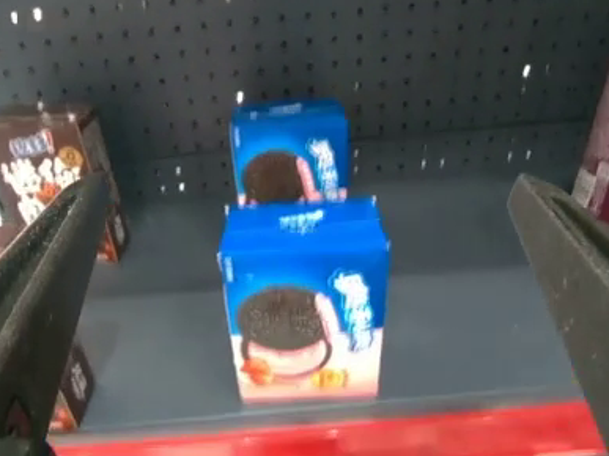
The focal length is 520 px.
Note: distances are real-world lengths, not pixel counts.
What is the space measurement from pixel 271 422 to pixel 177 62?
0.357 meters

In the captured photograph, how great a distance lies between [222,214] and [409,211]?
0.203m

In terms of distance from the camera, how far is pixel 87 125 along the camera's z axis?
0.436 m

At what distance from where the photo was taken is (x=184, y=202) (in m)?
0.590

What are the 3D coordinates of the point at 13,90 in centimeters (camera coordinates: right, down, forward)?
(-30.6, -14.5, 51.7)

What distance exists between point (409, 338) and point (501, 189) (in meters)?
0.252

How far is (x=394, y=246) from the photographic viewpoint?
507 millimetres

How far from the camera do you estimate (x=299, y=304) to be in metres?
0.304

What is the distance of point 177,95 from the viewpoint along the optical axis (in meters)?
0.533

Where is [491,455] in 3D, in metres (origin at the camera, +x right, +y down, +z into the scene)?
(0.131, 0.159, 0.371)

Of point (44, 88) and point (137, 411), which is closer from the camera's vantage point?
point (137, 411)

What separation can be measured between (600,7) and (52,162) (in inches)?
21.55

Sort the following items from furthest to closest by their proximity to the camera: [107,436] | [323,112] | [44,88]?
[44,88] > [323,112] > [107,436]

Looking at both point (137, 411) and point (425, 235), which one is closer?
point (137, 411)

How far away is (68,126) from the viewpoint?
42.0 cm

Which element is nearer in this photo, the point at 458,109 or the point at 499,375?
the point at 499,375

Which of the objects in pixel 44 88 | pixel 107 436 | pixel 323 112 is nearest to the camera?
pixel 107 436

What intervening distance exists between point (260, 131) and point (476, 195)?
27.2 centimetres

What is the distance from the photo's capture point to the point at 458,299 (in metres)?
0.445

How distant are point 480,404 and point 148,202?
1.353 ft

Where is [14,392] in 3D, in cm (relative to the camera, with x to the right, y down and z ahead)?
(-4.4, 2.5, 7.6)

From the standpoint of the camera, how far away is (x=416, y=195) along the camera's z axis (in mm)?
580

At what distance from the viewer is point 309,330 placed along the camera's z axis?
1.048 feet
